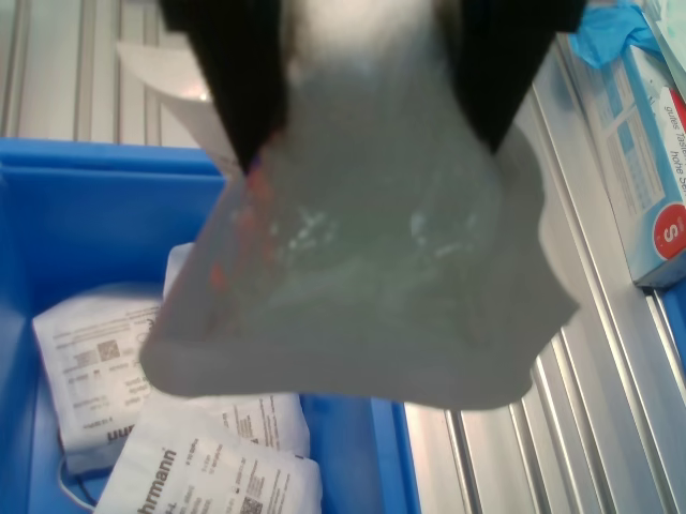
Measured from the camera, the surface at (662,397) is 405 mm away.
The surface at (202,161) lies at roughly 255 mm from the camera.
Going straight from the surface at (202,161) to the surface at (322,427) covers 131 mm.
The surface at (34,60) has a depth from the camera of 406 mm.
